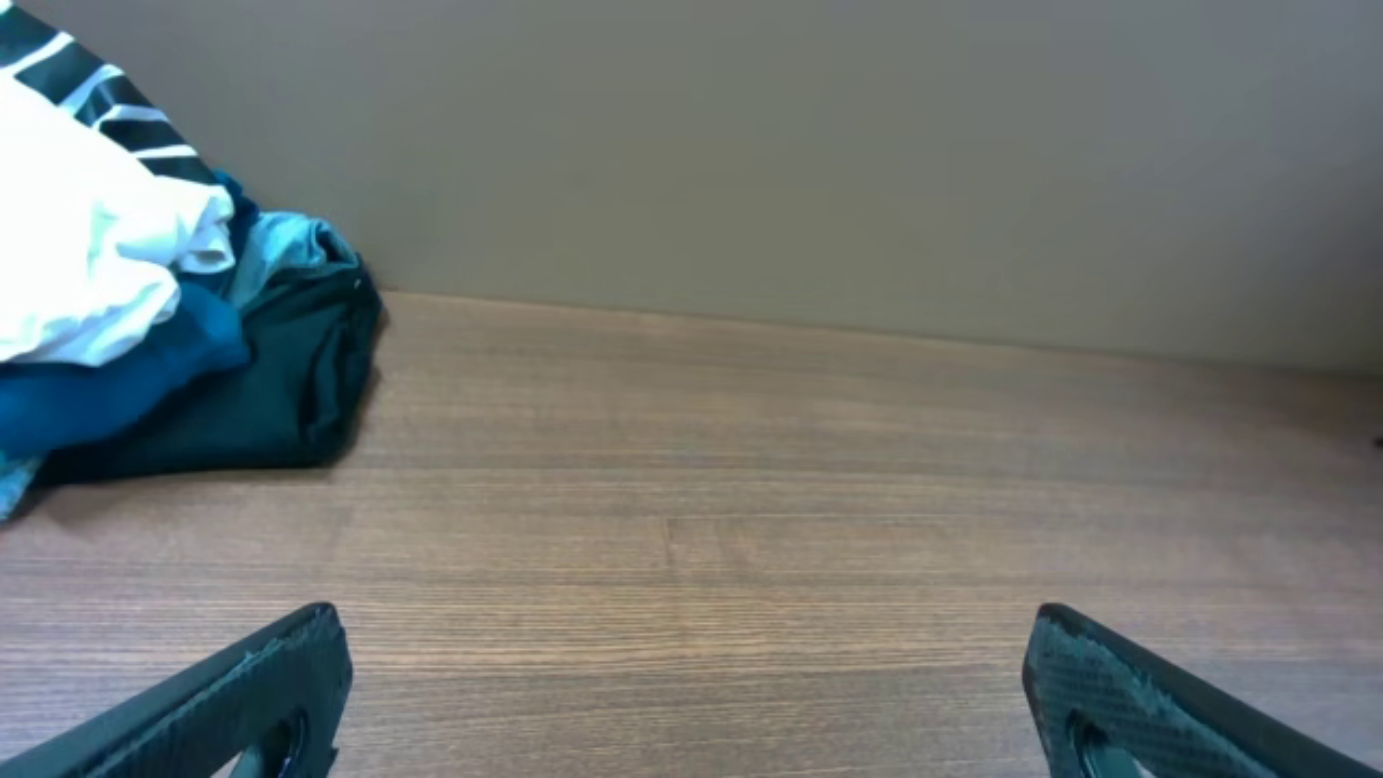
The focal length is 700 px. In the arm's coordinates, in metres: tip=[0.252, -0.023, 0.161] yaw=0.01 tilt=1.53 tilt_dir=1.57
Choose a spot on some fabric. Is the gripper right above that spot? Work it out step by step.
Fabric: at (70, 403)
Where the gripper would land: below the image
Error right in the image ≈ -0.261 m
Error up in the image ≈ 0.202 m
Image right, in the arm's axes = (cos(yaw), sin(yaw)) = (cos(0.01), sin(0.01)) = (1.000, 0.010)
Image up, in the arm's axes = (-sin(yaw), cos(yaw)) = (-0.010, 1.000)
Move = error right × image right + error up × image up = -0.261 × (1.000, 0.010) + 0.202 × (-0.010, 1.000) = (-0.263, 0.199) m
Target = tip + move = (0.252, -0.023) + (-0.263, 0.199) = (-0.011, 0.176) m
Length of the move = √((-0.263)² + 0.199²) = 0.330 m
Lined up (within 0.02 m)? 0.330 ≥ 0.02, so no
